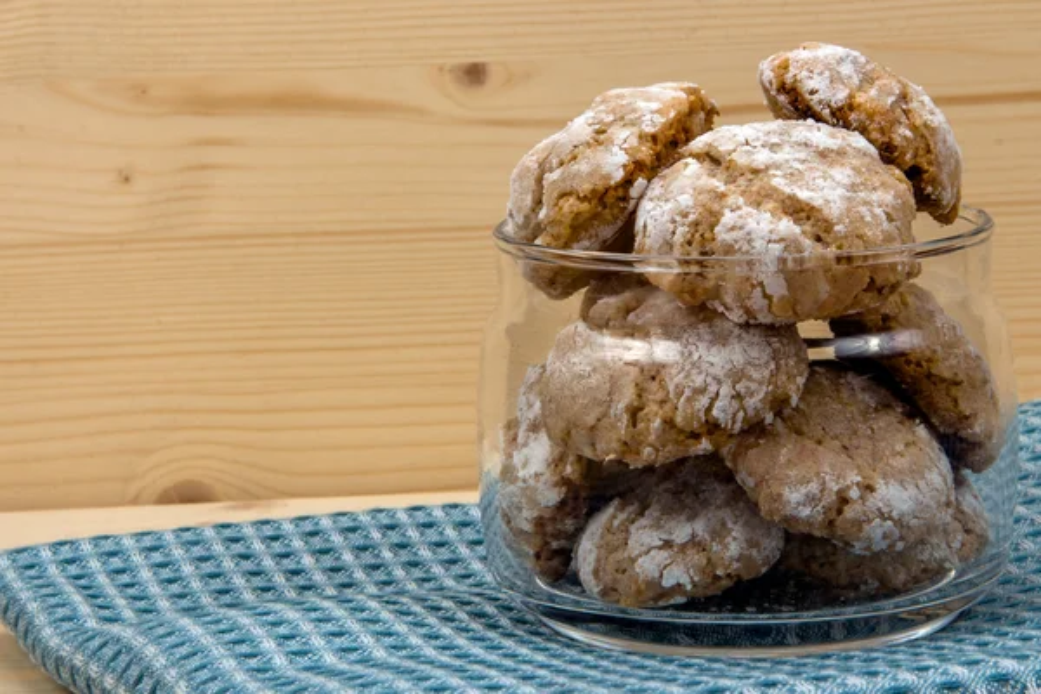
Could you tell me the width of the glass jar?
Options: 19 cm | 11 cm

11 cm

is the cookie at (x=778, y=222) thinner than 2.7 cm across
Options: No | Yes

No

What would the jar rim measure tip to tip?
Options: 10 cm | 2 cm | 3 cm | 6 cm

10 cm

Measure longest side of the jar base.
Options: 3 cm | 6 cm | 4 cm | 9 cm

9 cm

